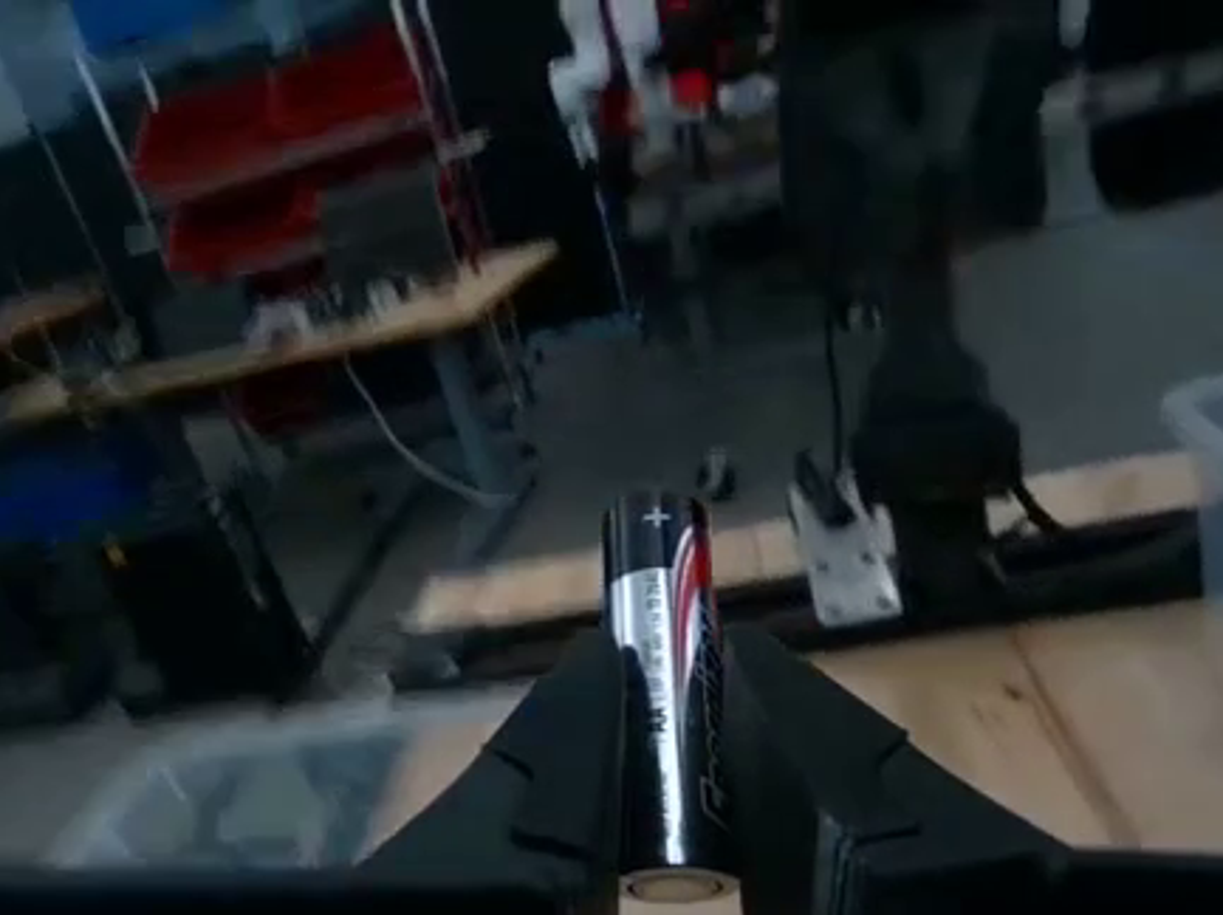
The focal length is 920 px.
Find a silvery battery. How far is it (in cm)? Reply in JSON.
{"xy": [656, 535], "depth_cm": 11.2}
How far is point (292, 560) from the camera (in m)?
2.979
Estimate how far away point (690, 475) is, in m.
2.795
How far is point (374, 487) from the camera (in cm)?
332.3
